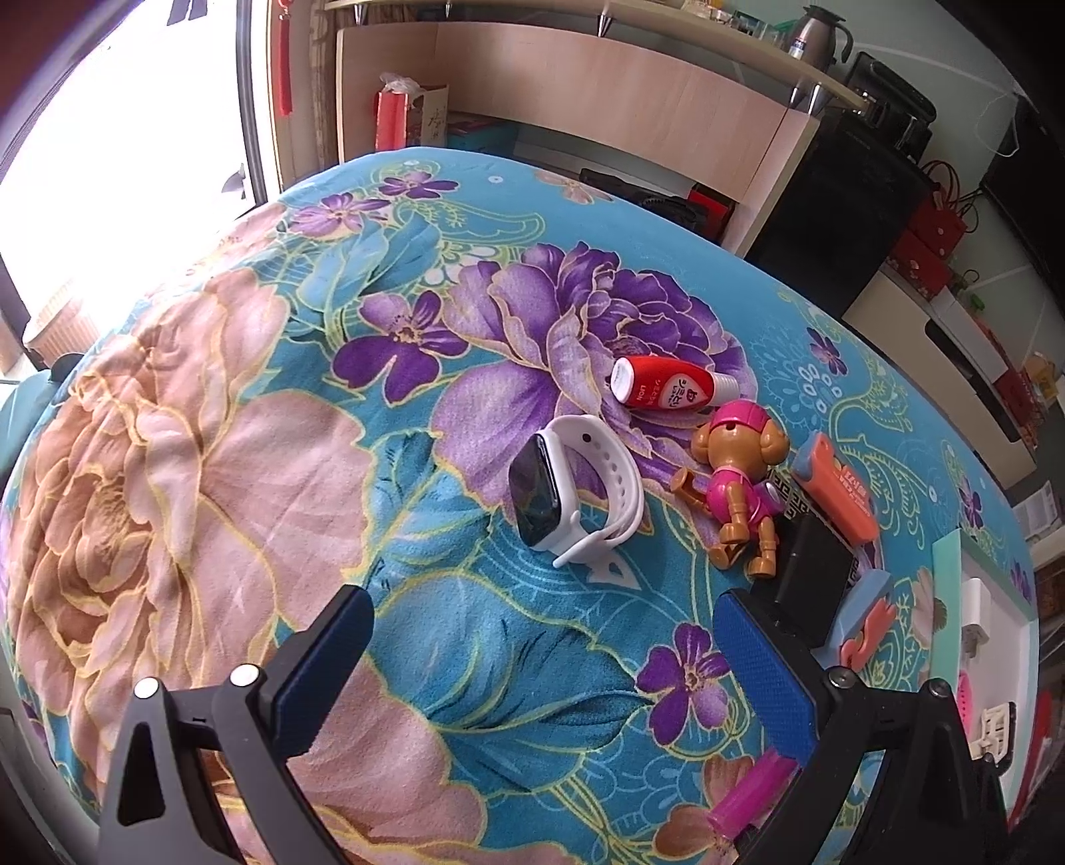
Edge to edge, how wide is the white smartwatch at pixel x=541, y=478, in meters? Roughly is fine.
0.06 m
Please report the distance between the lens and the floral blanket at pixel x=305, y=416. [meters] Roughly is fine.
0.16 m
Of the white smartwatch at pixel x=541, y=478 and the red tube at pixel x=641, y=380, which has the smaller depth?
the white smartwatch
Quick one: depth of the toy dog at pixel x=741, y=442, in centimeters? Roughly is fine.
17 cm
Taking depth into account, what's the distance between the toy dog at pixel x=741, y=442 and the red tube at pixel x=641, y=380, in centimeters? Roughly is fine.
5 cm
